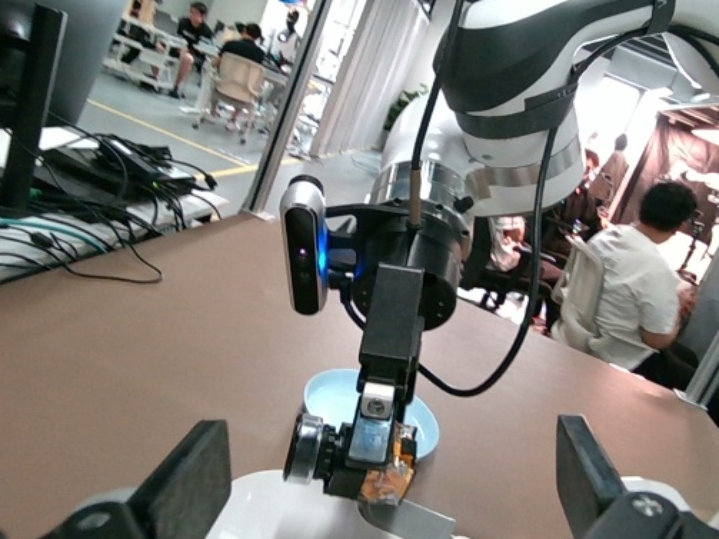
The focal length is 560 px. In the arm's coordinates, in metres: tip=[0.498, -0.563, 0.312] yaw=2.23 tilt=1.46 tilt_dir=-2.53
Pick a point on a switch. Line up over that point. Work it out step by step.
Switch: at (385, 482)
Going straight down, the gripper lands: below the image
Error right in the image ≈ 0.032 m
Error up in the image ≈ 0.155 m
Image right, in the arm's axes = (cos(yaw), sin(yaw)) = (cos(2.23), sin(2.23)) = (-0.612, 0.790)
Image up, in the arm's axes = (-sin(yaw), cos(yaw)) = (-0.790, -0.612)
Move = error right × image right + error up × image up = 0.032 × (-0.612, 0.790) + 0.155 × (-0.790, -0.612) = (-0.142, -0.070) m
Target = tip + move = (0.498, -0.563) + (-0.142, -0.070) = (0.356, -0.633) m
Distance to move = √((-0.142)² + (-0.070)²) = 0.158 m
Lined up to begin with (within 0.02 m)? 0.158 ≥ 0.02, so no
